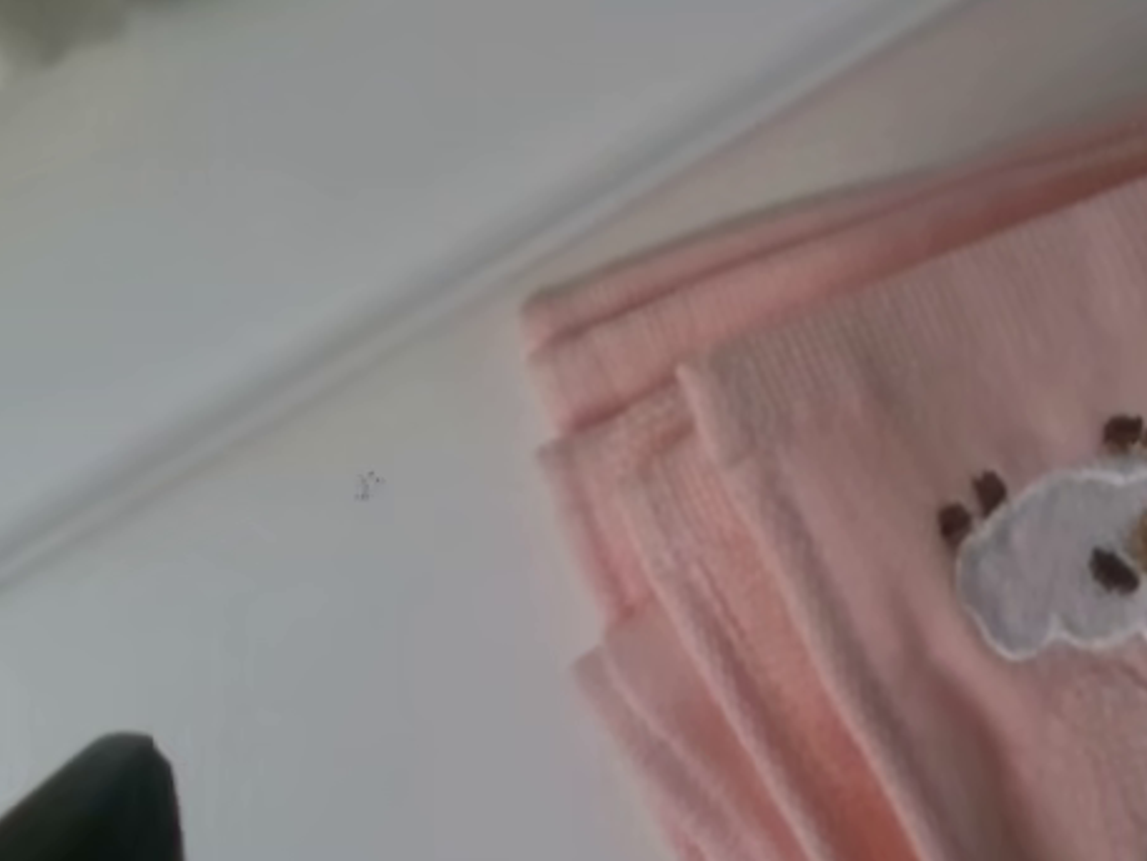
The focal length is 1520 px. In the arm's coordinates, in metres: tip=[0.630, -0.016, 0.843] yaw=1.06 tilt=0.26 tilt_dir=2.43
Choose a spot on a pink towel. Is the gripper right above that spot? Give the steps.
Pink towel: pixel (892, 731)
Spot straight below the gripper: (590, 501)
Offset right in the image ≈ 0.043 m
Offset up in the image ≈ -0.032 m
Image right, in the arm's axes = (cos(yaw), sin(yaw)) = (cos(1.06), sin(1.06)) = (0.489, 0.872)
Image up, in the arm's axes = (-sin(yaw), cos(yaw)) = (-0.872, 0.489)
Move = offset right * image right + offset up * image up = 0.043 * (0.489, 0.872) + (-0.032) * (-0.872, 0.489) = (0.049, 0.022) m
Target = tip + move = (0.630, -0.016) + (0.049, 0.022) = (0.679, 0.006) m
Length of the move = sqrt(0.049^2 + 0.022^2) = 0.054 m
Lined up (within 0.02 m)? 0.054 >= 0.02, so no
